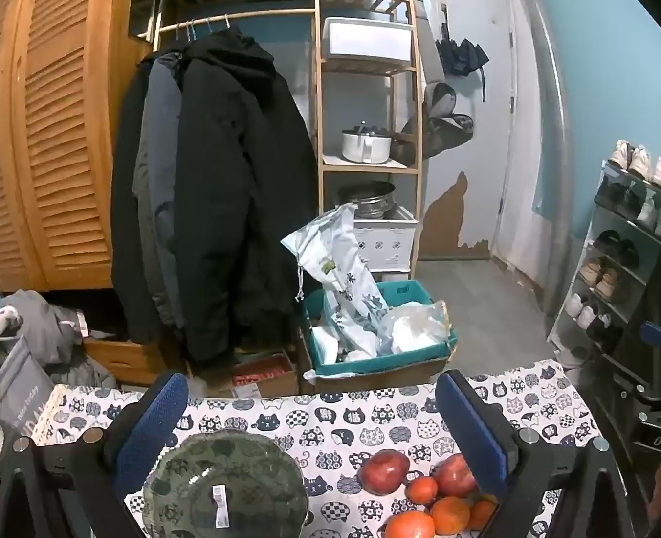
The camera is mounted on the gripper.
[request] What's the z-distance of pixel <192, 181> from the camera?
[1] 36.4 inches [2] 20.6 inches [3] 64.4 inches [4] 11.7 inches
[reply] 2
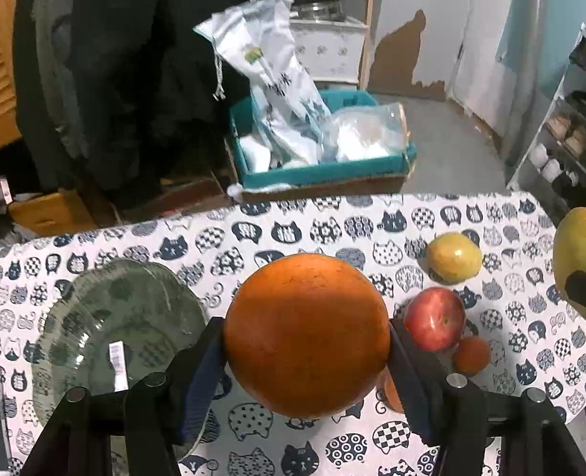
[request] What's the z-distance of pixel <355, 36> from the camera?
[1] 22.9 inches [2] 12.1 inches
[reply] 1
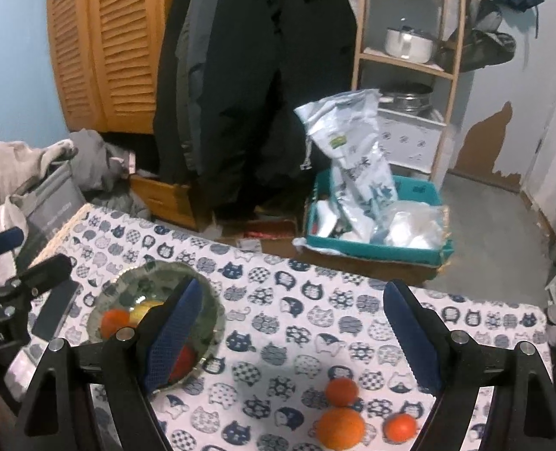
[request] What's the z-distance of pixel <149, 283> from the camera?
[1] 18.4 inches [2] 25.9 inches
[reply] 1
